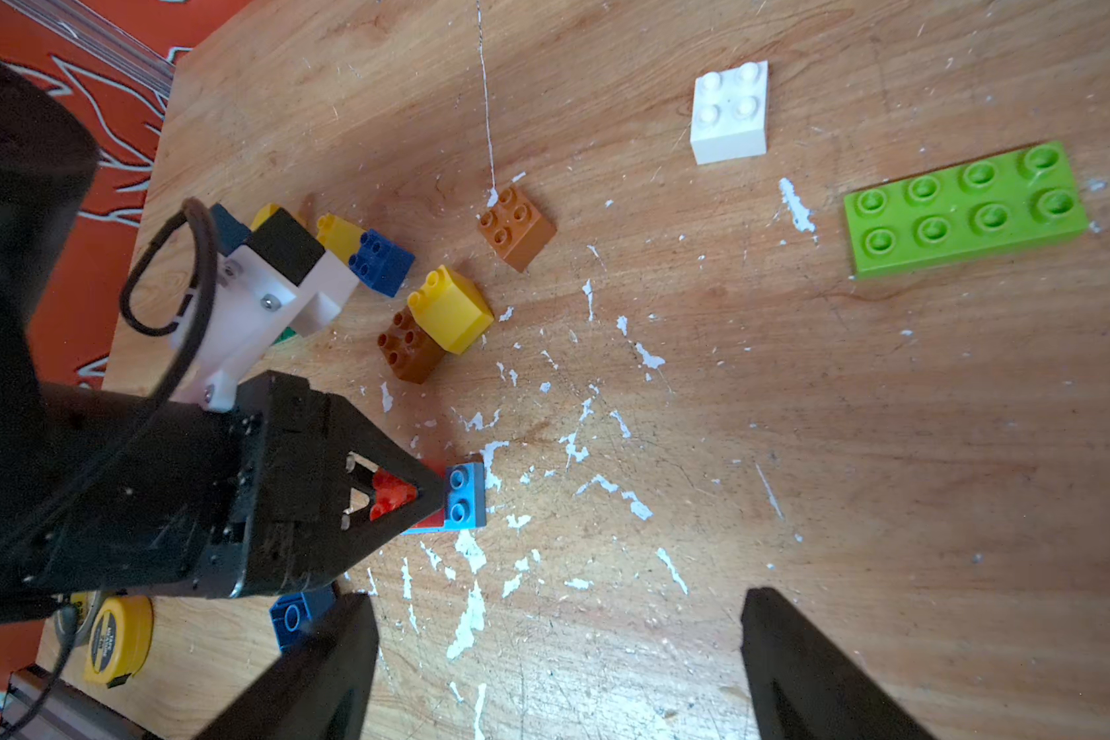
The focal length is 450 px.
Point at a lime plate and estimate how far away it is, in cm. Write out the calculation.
Pixel: (965, 207)
Endpoints: (954, 166), (974, 255)
Span in pixels = √((974 − 954)² + (255 − 166)²) = 91 px
Real span ≈ 3.3 cm
Depth = focal length × real span ÷ span in pixels = 450 × 3.3 ÷ 91 = 16.3 cm
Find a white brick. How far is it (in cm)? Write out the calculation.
Pixel: (729, 111)
Endpoints: (692, 111), (765, 113)
Span in pixels = √((765 − 692)² + (113 − 111)²) = 73 px
Real span ≈ 3.2 cm
Depth = focal length × real span ÷ span in pixels = 450 × 3.2 ÷ 73 = 19.7 cm
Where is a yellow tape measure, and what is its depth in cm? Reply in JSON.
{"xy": [108, 635], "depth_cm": 35.9}
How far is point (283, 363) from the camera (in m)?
0.359
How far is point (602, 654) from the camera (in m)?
0.197
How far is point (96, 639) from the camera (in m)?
0.366
